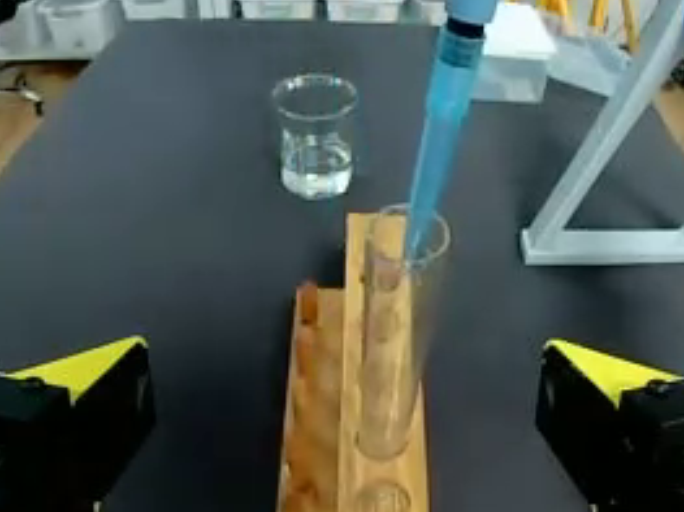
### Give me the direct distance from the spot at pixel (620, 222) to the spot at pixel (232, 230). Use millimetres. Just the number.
321

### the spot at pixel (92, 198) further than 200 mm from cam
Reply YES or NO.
YES

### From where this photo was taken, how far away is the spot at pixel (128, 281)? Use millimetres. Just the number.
382

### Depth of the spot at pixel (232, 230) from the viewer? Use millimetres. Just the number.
422

